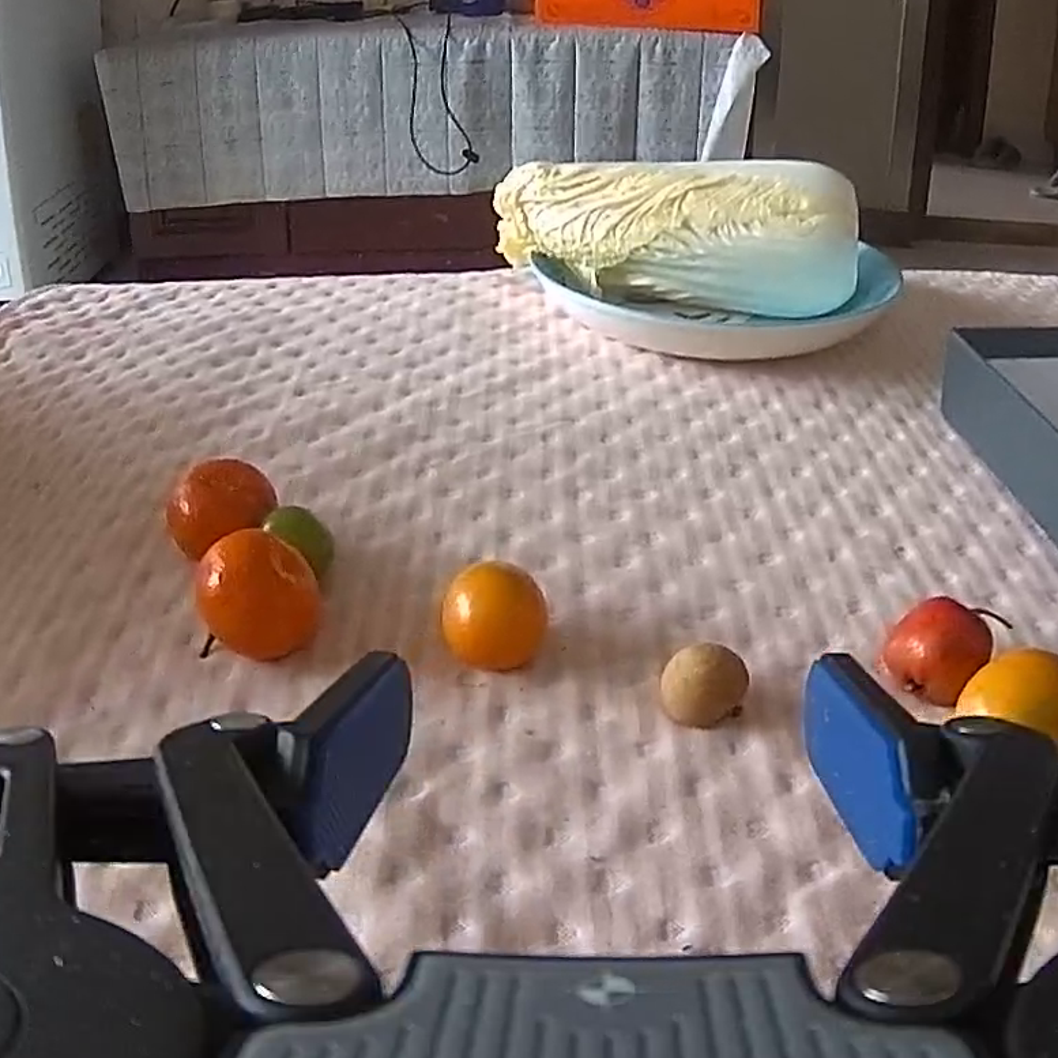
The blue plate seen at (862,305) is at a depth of 53.1 centimetres.
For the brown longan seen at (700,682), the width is 2.6 centimetres.
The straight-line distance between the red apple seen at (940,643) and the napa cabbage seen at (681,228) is 30.1 centimetres.
